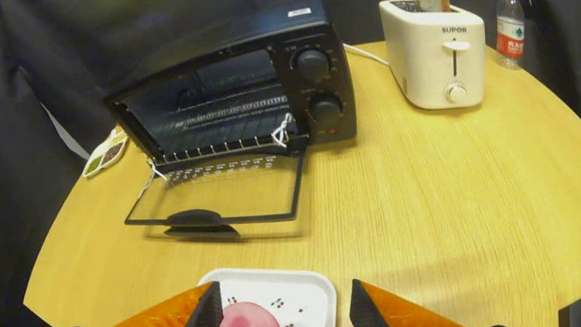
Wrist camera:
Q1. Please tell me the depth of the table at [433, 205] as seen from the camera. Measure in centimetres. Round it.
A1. Around 25 cm

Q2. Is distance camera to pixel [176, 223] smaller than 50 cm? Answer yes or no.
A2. Yes

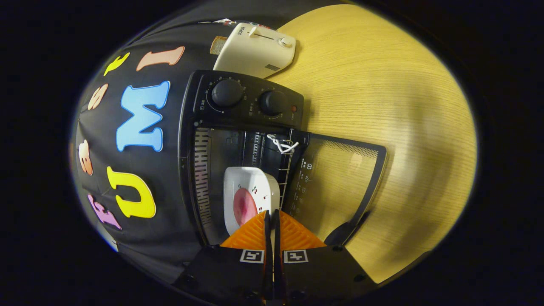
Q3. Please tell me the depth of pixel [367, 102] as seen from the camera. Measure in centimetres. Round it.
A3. Around 13 cm

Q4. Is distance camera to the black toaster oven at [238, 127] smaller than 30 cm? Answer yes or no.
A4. Yes

